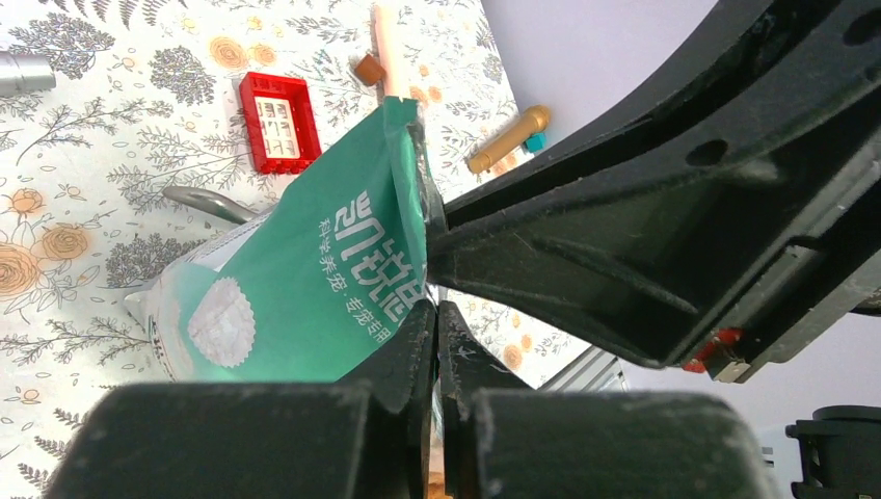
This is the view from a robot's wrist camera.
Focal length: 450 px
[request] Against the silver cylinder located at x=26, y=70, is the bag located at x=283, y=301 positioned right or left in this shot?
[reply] right
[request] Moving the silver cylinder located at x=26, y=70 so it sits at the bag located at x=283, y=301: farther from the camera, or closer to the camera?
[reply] closer
